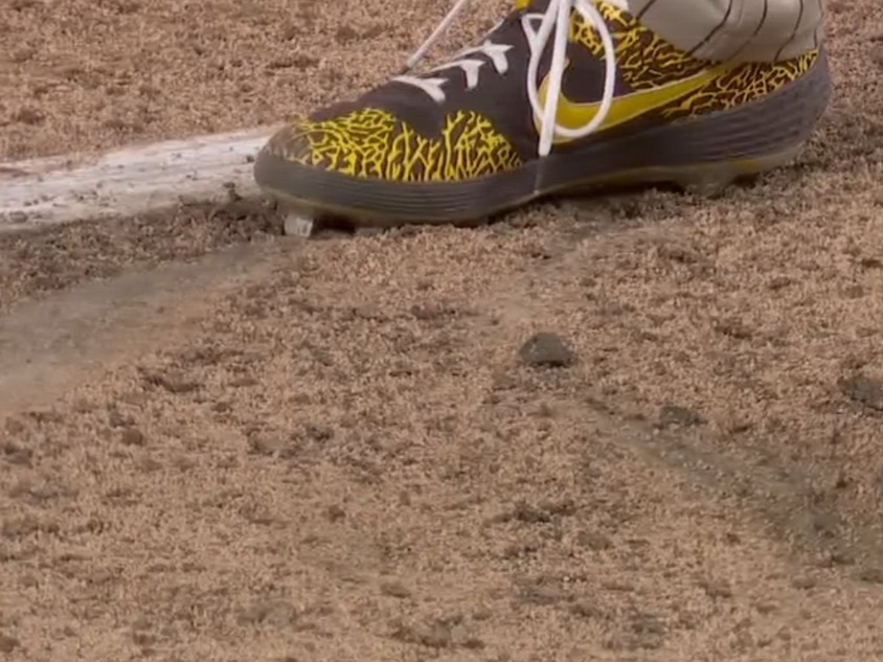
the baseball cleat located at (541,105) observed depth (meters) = 1.85
